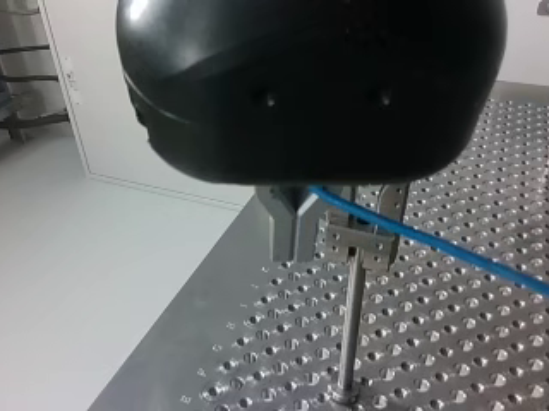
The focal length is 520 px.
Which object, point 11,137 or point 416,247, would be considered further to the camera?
point 11,137

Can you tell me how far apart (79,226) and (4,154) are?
0.626 metres

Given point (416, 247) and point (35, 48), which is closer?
point (416, 247)

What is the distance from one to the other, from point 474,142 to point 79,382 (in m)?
0.964

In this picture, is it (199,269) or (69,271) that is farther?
(69,271)

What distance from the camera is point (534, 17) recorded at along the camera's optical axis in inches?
40.50

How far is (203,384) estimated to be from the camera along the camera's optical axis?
0.308 meters

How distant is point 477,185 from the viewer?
0.481 metres

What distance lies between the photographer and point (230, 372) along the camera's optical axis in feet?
1.034

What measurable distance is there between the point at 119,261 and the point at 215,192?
14.75 inches

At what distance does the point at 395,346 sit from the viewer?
1.091 feet

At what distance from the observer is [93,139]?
168.7 centimetres

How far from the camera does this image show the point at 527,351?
0.328m

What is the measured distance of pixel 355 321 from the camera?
0.878 feet

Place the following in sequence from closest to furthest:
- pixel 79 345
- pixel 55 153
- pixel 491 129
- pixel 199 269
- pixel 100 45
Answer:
pixel 199 269
pixel 491 129
pixel 79 345
pixel 100 45
pixel 55 153

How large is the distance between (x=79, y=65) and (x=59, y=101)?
47.6cm

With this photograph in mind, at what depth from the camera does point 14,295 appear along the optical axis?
1.344 metres

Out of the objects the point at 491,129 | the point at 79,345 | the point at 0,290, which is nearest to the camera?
the point at 491,129

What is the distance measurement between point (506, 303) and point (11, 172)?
73.37 inches

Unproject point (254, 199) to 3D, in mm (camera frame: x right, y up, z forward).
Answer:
(-18, 5, 468)

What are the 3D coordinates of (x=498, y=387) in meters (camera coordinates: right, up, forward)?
(0.129, -0.106, 0.306)

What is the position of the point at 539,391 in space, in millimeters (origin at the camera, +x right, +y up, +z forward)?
(152, -107, 306)

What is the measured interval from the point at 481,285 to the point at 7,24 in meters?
1.920
